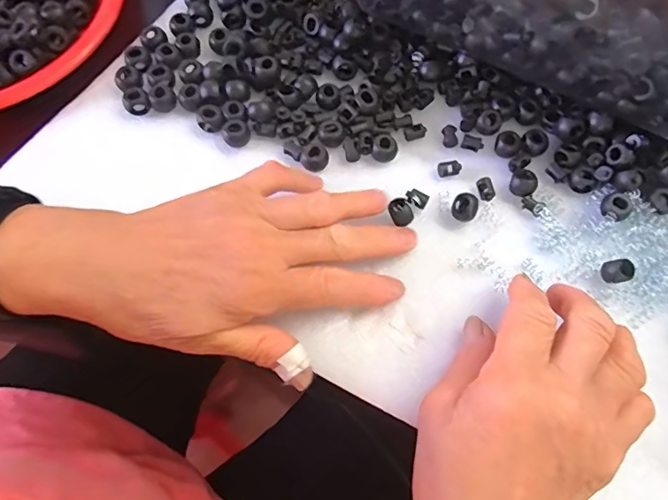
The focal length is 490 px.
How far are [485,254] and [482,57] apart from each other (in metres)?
0.146

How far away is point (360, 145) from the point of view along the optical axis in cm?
32.5

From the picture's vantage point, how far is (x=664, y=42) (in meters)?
0.269

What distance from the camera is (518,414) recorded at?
7.83 inches

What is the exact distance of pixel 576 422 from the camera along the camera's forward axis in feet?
0.661

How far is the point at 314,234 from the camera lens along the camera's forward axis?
0.265 meters

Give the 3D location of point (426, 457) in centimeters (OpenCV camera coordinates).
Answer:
(4.2, 9.4, 22.0)

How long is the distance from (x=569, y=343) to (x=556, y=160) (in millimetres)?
151

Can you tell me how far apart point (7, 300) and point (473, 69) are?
0.307 m

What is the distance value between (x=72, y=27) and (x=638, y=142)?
0.388m

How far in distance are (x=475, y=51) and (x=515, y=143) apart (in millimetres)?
75

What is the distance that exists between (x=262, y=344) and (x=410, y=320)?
0.289ft

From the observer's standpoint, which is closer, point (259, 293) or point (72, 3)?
point (259, 293)

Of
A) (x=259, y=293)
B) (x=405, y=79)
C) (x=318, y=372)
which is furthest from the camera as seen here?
(x=405, y=79)

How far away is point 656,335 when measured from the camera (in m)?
0.281

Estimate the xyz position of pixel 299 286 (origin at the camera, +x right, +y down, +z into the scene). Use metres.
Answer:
(-0.017, 0.019, 0.254)

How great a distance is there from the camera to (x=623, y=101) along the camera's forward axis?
0.315 meters

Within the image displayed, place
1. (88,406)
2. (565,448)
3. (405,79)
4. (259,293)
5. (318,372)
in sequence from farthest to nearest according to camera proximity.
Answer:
(88,406) > (405,79) > (318,372) > (259,293) > (565,448)

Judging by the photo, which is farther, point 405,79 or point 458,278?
point 405,79

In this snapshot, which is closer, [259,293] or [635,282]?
[259,293]

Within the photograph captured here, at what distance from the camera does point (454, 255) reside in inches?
11.93

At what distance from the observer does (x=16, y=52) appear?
33.3 cm

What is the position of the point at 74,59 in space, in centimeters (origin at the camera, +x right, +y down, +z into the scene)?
(-17.2, -12.7, 34.0)
